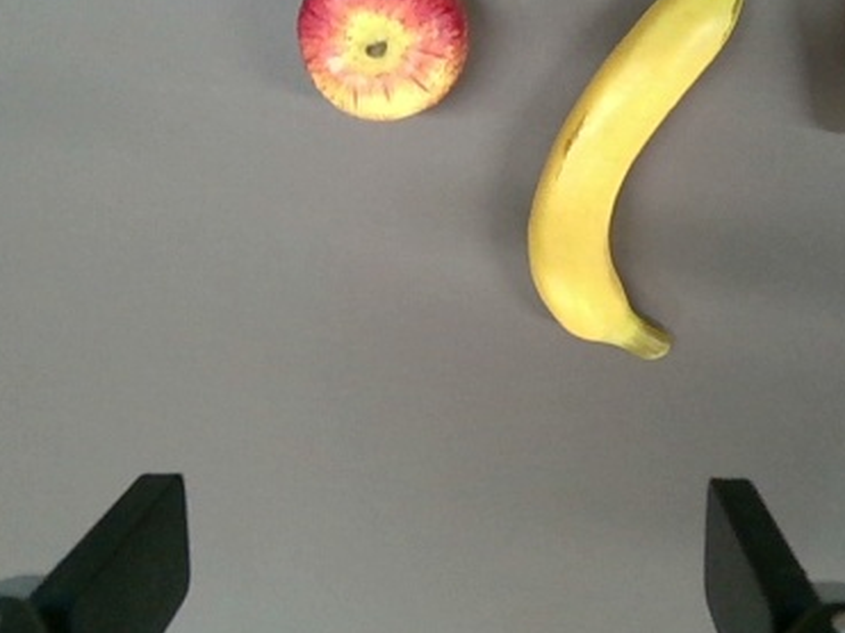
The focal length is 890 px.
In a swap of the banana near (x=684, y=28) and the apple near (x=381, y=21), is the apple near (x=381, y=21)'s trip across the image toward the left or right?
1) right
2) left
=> 1
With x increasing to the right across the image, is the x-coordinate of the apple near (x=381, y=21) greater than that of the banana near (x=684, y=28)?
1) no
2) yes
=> 1
